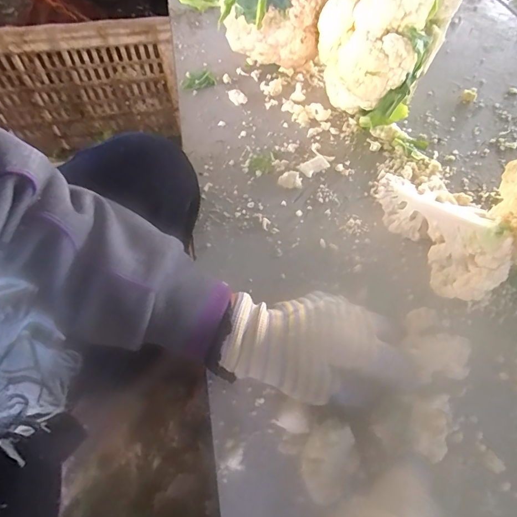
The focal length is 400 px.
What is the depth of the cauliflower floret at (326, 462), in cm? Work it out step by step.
Opposite edges: (328, 419), (328, 505)
Real span ~ 5.9 cm
Apparent span = 505 - 419 = 86 px
Depth = focal length * real span / apparent span = 400 * 5.9 / 86 = 27.4 cm
